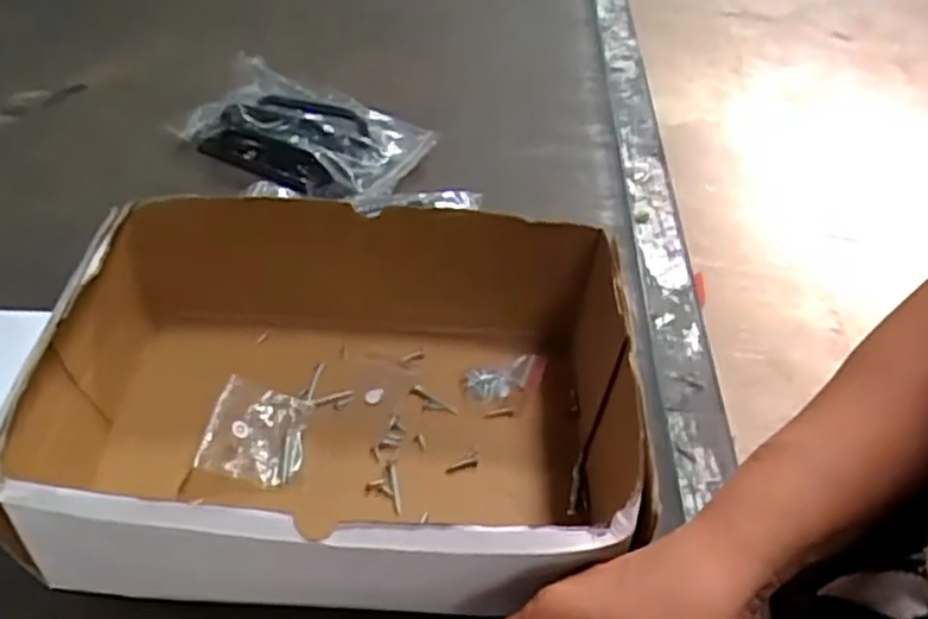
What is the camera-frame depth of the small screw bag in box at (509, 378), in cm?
50.4
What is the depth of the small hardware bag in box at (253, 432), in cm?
45.8
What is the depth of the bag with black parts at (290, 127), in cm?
66.2
